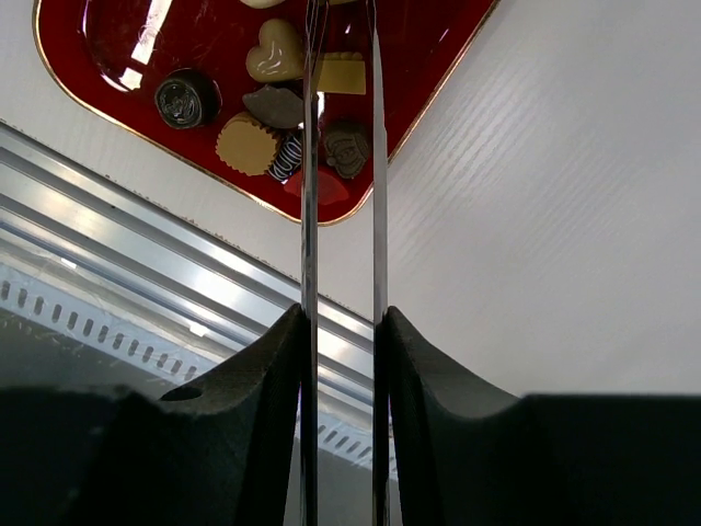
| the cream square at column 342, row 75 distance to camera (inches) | 7.4 |
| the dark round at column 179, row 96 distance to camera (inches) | 7.9 |
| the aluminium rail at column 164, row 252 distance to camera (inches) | 10.4 |
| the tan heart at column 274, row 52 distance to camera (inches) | 7.6 |
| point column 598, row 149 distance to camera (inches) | 8.7 |
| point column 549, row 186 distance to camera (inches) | 9.2 |
